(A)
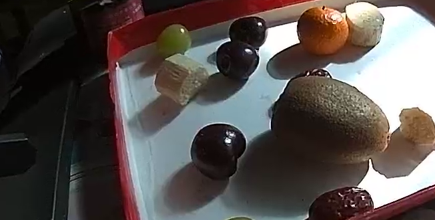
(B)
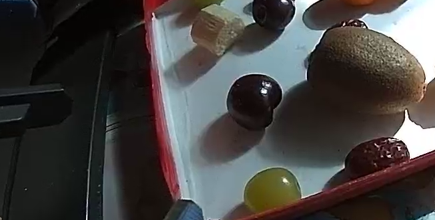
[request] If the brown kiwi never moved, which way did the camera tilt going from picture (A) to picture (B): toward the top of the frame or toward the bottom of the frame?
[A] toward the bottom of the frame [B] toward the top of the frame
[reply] A
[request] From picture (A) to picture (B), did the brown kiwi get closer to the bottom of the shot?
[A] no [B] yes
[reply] A
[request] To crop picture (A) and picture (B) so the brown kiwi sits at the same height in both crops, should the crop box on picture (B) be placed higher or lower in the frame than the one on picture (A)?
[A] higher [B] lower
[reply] A
